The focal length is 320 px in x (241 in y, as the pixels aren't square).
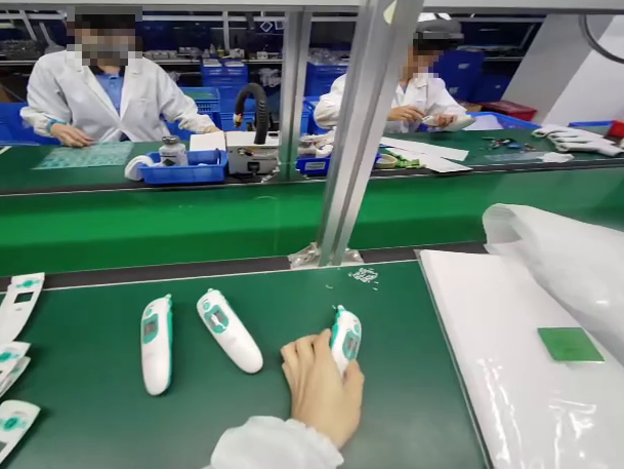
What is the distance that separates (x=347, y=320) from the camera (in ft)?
1.44

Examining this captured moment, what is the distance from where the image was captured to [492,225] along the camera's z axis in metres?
0.65

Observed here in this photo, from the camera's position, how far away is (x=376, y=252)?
1.936ft

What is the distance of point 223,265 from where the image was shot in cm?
58.0

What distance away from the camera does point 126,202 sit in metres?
0.93

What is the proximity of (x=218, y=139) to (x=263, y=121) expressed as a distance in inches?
8.97

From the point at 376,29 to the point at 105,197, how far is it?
0.96 m

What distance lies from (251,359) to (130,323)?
0.590 ft

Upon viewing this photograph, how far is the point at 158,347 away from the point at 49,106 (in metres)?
1.21

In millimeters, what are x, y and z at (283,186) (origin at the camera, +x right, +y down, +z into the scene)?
(-77, -170, 837)

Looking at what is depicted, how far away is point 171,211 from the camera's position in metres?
0.94

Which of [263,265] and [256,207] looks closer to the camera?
[263,265]

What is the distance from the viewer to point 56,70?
0.84 metres

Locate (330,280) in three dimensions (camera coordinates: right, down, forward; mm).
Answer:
(27, 95, 538)

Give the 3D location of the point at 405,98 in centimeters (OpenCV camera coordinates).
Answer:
(35.4, -69.1, 120.7)

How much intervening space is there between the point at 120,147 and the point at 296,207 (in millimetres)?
641

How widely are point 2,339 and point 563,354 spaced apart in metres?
0.70

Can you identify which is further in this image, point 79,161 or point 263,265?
point 79,161

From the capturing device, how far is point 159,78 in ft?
3.34

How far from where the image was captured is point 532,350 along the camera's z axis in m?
0.47
